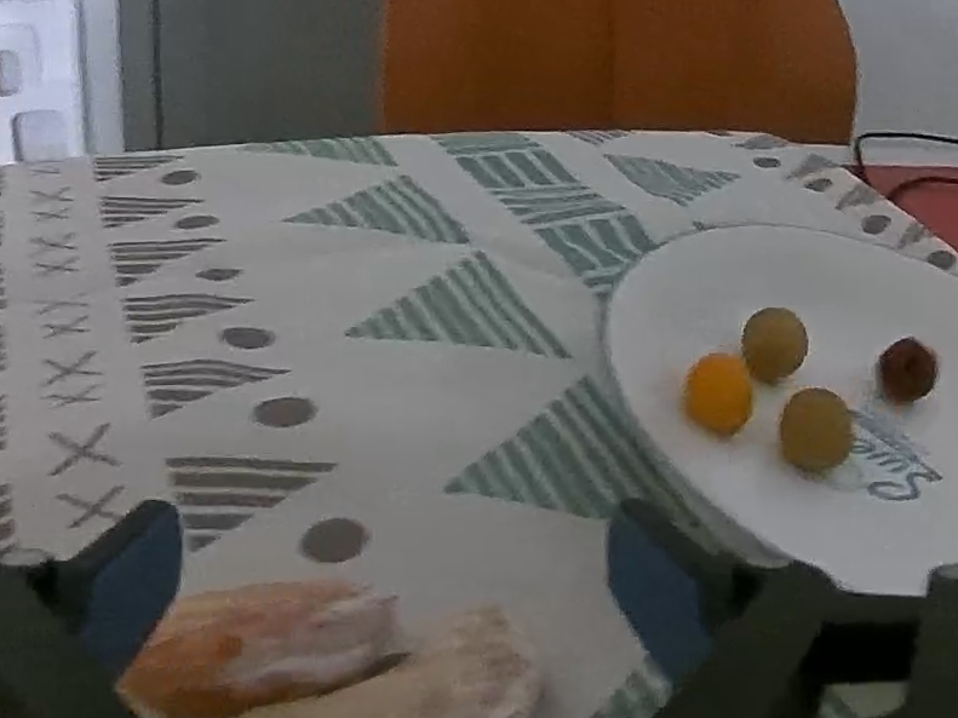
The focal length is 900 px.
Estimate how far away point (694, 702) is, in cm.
7.0
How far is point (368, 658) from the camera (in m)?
0.209
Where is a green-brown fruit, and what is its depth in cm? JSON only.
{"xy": [815, 425], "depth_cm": 27.1}
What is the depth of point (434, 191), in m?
0.433
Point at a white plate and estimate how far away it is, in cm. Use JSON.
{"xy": [916, 497], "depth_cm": 27.1}
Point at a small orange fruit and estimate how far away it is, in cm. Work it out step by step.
Position in the image: (713, 388)
Edges: (718, 352), (718, 435)
Span in the image = 435 - 352 = 83 px
True span: about 2.8 cm
Distance from the camera = focal length * true span / span in the image = 900 * 2.8 / 83 = 30.4 cm
